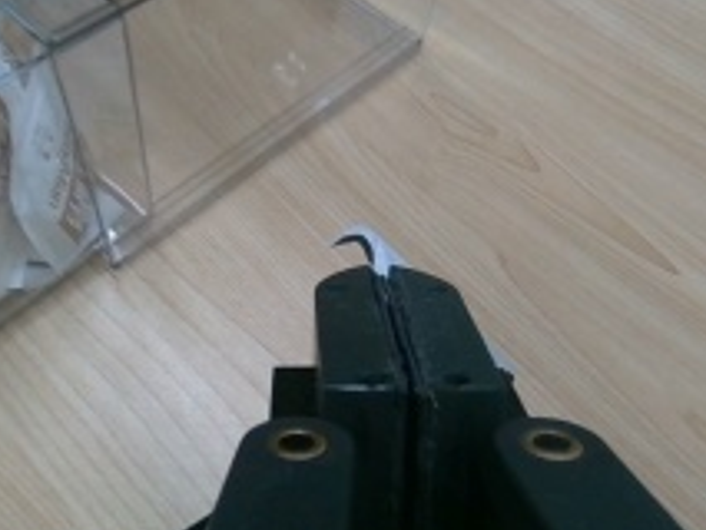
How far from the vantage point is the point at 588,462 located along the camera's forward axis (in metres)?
0.070

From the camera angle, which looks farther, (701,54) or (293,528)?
(701,54)

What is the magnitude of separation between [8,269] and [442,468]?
7.87 inches

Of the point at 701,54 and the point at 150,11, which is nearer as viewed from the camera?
the point at 150,11

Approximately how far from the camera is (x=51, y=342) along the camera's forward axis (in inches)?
9.86

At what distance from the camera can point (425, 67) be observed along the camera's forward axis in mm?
348

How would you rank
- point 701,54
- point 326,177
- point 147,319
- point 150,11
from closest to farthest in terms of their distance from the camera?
1. point 150,11
2. point 147,319
3. point 326,177
4. point 701,54

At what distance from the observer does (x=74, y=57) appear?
184mm

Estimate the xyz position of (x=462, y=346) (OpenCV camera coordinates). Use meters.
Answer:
(0.013, 0.010, 0.089)

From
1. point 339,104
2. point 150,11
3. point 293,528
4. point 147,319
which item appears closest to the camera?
point 293,528

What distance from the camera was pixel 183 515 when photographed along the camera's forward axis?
226mm

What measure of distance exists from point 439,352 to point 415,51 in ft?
0.953

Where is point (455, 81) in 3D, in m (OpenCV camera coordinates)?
(0.048, -0.087, 0.346)

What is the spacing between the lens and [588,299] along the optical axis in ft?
0.953

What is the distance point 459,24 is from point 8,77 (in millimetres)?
224

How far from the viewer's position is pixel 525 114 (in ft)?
1.117

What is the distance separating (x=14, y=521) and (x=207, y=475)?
6.1 centimetres

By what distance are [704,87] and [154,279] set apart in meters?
0.283

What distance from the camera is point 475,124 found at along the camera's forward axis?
33.3 cm

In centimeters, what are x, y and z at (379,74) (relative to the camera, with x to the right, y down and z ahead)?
(1.2, -9.0, 34.2)

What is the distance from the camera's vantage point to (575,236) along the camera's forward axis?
0.306m

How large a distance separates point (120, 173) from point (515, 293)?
15.5 centimetres
